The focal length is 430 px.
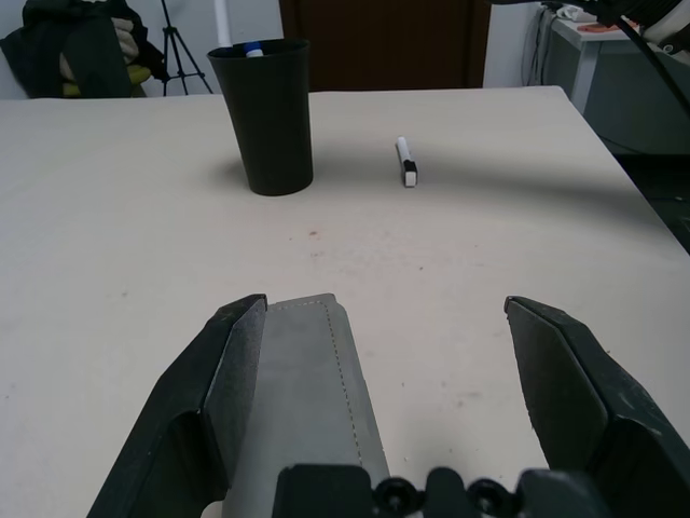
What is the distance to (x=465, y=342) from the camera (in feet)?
0.717

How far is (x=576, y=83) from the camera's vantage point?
1.230 m

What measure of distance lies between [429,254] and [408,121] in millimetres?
282

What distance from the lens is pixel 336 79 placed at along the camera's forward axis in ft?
6.233

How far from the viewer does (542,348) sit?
0.318ft

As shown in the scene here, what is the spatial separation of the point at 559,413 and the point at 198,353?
77 millimetres

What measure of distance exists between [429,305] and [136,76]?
173.2 centimetres

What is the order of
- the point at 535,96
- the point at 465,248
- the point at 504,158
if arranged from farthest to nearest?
the point at 535,96
the point at 504,158
the point at 465,248

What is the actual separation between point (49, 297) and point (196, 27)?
2231 mm

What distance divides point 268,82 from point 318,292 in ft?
0.542

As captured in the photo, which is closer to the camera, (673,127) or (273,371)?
(273,371)

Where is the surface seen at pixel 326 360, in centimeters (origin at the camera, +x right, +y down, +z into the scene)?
(-0.8, 4.2, 18.2)

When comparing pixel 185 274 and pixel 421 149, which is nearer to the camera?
pixel 185 274

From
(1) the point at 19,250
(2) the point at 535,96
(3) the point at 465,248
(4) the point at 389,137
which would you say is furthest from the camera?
(2) the point at 535,96

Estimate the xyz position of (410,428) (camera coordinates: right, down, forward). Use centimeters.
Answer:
(2.8, 7.1, 18.2)

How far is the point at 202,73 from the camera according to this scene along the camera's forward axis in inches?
86.24

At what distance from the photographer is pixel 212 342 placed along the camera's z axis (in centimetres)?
9.2

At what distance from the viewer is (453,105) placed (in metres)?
0.552

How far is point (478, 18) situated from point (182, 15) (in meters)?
1.403

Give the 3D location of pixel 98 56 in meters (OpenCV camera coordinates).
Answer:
(-0.819, -0.691, 1.391)

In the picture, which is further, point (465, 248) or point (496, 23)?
point (496, 23)

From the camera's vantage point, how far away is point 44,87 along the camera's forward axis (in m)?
1.458

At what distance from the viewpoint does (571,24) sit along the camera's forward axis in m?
1.299
